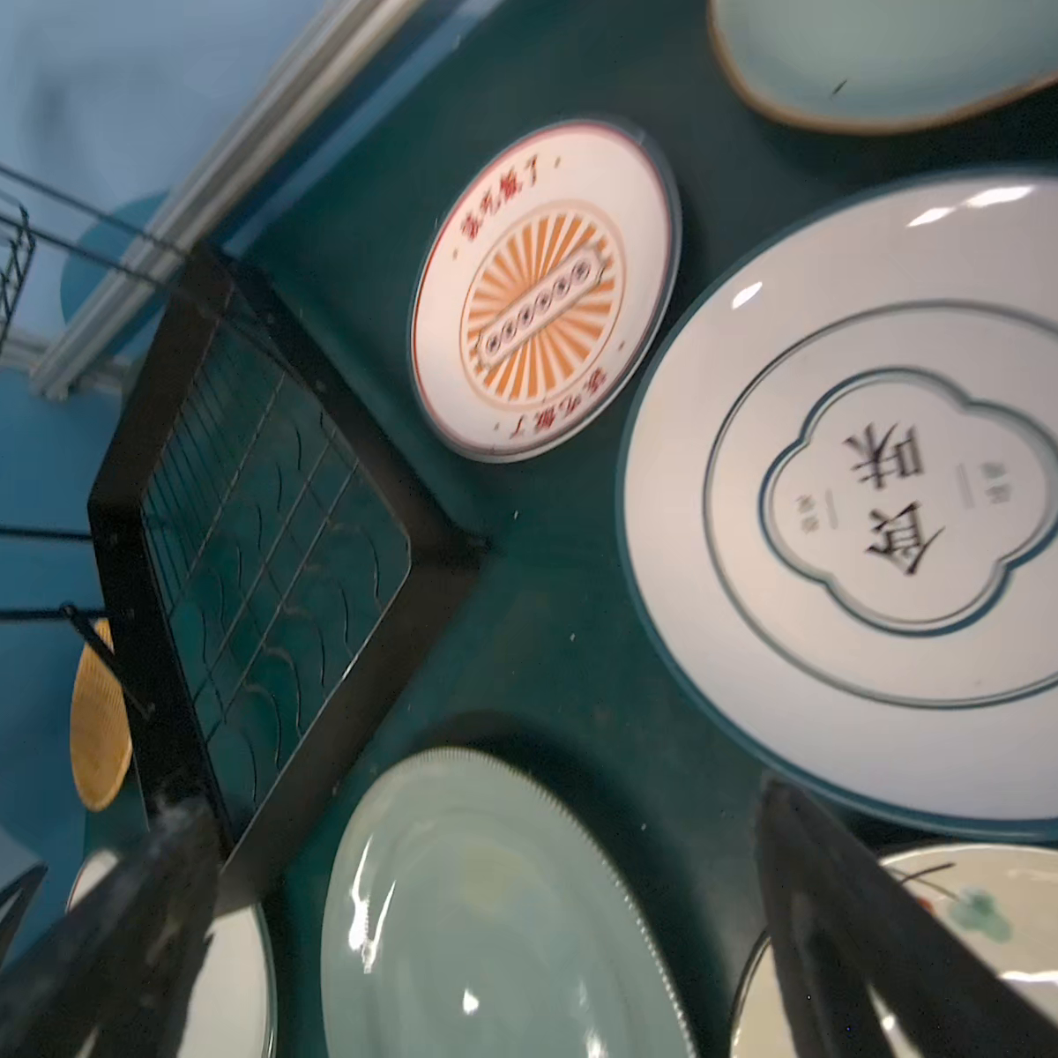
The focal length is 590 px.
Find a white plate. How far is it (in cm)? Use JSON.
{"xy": [968, 482], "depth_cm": 20.1}
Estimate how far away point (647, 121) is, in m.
0.312
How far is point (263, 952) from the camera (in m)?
0.385
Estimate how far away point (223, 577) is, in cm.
51.3
